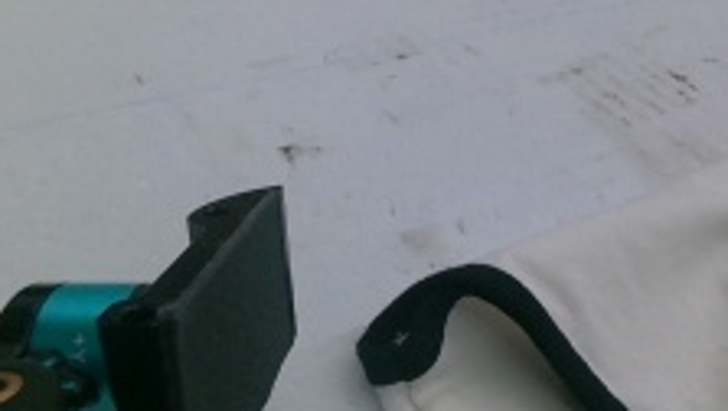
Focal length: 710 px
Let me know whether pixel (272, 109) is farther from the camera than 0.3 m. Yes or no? no
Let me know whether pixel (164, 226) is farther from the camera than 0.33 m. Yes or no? no
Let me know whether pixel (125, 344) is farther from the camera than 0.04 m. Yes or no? yes
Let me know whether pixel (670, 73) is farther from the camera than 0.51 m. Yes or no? no
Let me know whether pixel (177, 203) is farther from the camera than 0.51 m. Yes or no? no
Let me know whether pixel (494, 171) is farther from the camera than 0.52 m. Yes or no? no
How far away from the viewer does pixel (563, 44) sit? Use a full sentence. Seen from the camera, pixel (563, 44) lies at a depth of 0.305 m.
